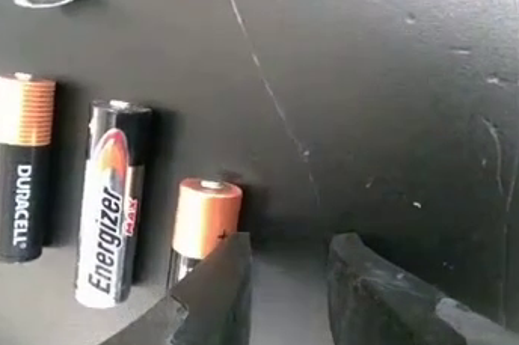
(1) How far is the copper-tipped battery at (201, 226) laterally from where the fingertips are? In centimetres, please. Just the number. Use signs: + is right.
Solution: -1.9
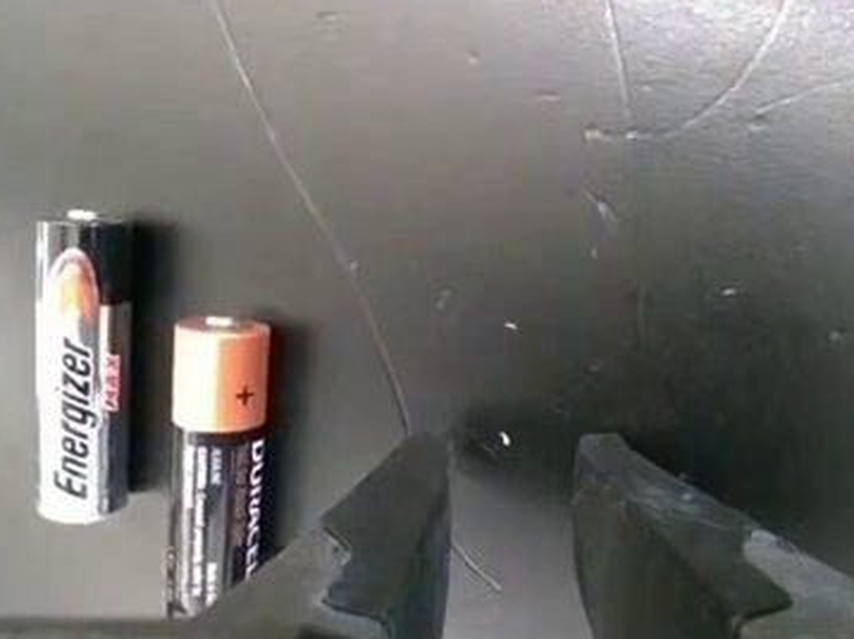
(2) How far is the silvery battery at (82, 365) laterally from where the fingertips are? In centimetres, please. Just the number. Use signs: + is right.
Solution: -6.5
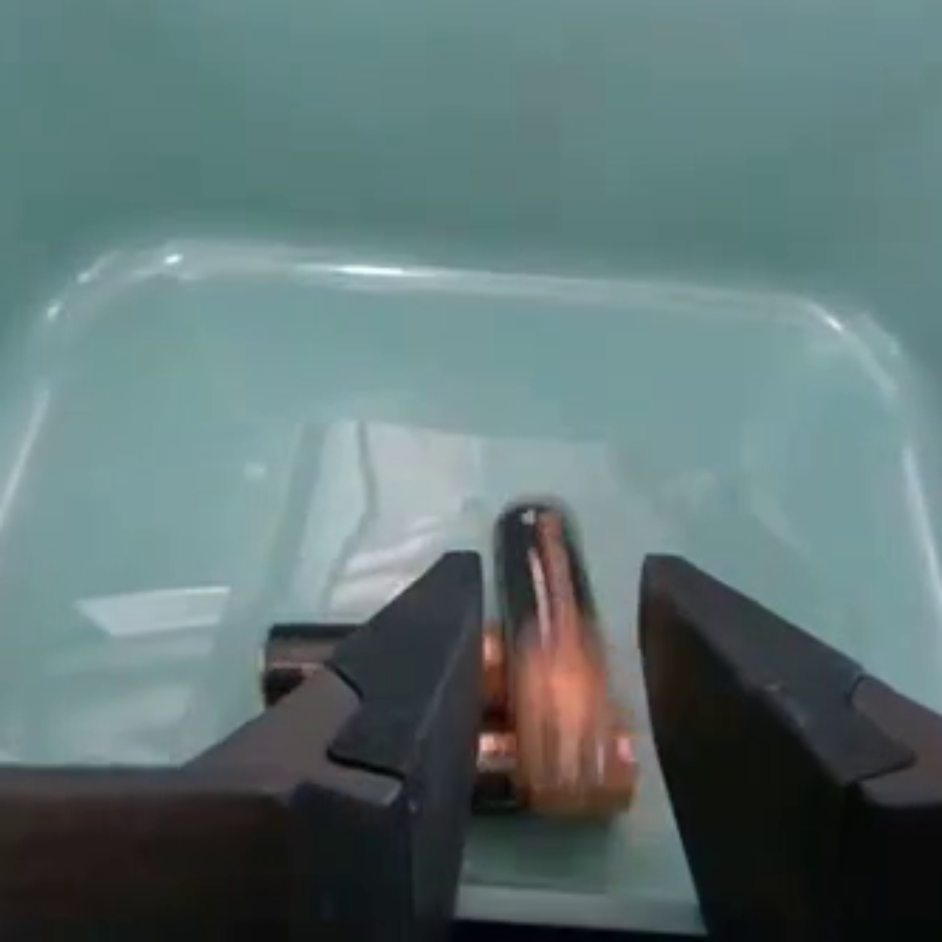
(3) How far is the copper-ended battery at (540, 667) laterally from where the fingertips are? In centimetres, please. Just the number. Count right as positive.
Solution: -0.2
